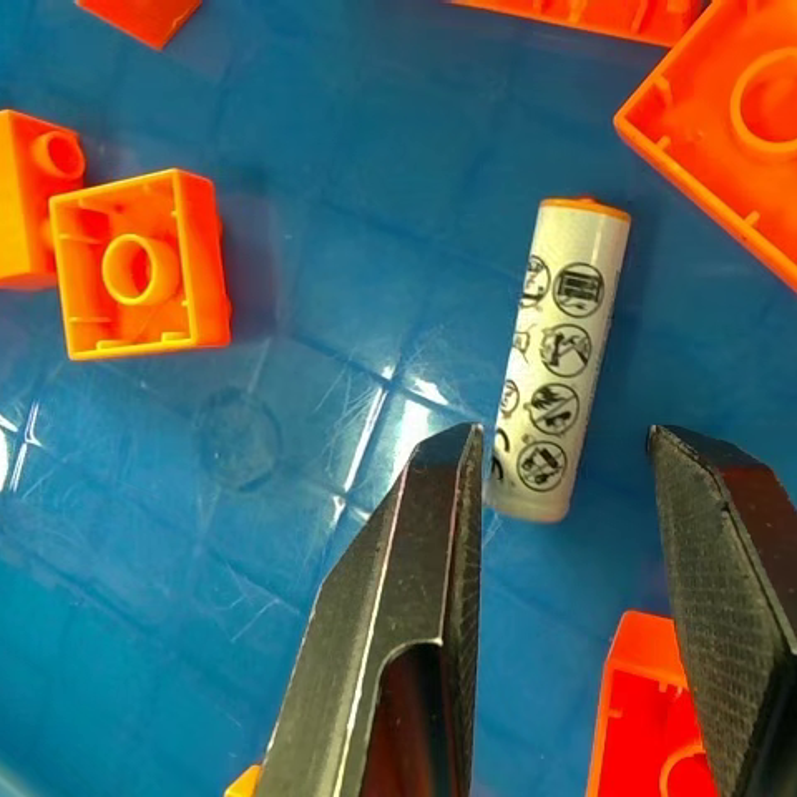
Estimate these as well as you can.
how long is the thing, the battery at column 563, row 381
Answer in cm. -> roughly 5.0 cm
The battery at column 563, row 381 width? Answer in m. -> roughly 0.015 m
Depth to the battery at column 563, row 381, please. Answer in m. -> roughly 0.102 m
